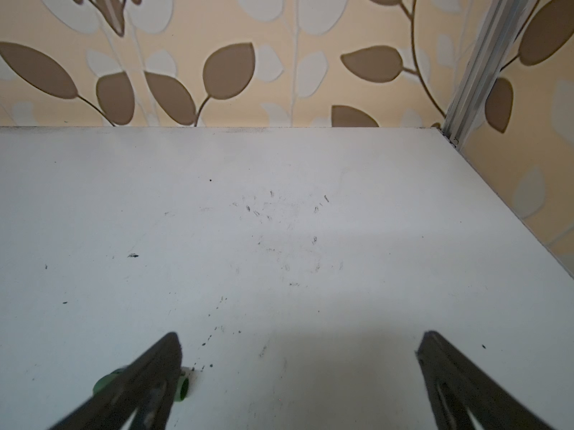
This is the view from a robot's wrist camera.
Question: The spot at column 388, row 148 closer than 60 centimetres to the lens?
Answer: yep

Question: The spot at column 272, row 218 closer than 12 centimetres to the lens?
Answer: nope

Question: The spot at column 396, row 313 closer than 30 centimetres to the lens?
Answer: yep

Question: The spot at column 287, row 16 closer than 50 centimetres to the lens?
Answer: yep

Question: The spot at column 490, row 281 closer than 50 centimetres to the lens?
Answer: yep

